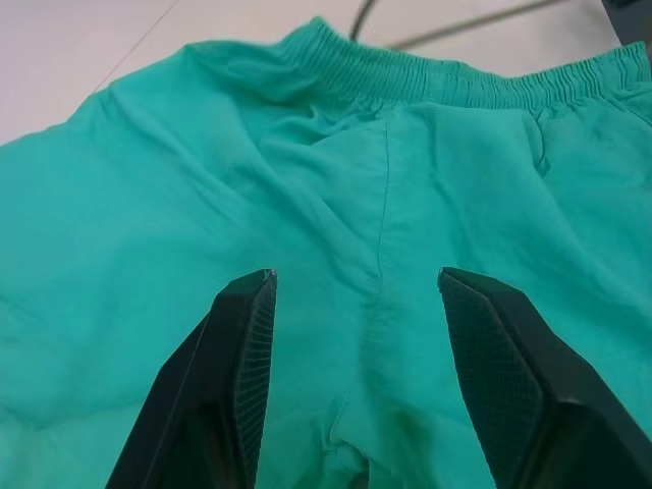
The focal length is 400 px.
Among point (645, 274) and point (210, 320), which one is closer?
point (210, 320)

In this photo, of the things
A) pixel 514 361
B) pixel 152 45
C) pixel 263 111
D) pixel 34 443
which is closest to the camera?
pixel 514 361

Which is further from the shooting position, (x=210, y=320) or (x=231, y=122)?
(x=231, y=122)

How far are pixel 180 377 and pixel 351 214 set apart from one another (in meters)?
0.128

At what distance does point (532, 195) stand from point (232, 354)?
0.497 ft

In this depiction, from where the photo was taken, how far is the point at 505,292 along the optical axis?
79 mm

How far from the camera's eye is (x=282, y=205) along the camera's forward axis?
188mm

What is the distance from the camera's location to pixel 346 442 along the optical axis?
134 millimetres

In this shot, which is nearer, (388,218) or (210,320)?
(210,320)

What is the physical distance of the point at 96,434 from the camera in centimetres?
14.1

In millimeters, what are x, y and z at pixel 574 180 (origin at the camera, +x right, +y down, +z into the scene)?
(126, -33, 201)

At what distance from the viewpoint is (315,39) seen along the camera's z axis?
0.242 m

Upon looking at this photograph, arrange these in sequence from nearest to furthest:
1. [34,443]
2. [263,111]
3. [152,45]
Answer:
1. [34,443]
2. [263,111]
3. [152,45]

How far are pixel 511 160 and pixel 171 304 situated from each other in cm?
16.2

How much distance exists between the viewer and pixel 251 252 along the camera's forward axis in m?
0.180

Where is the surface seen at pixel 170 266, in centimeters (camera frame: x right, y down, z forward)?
(-6.8, 0.9, 17.7)

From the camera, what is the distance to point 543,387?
0.060 m

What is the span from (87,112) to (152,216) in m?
0.096

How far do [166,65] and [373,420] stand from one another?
23.8 cm

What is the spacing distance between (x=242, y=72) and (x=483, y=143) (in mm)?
151

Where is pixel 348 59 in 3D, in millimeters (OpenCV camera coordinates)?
(14, -112, 239)

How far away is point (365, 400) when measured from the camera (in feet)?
0.470

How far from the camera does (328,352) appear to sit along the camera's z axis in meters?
0.154
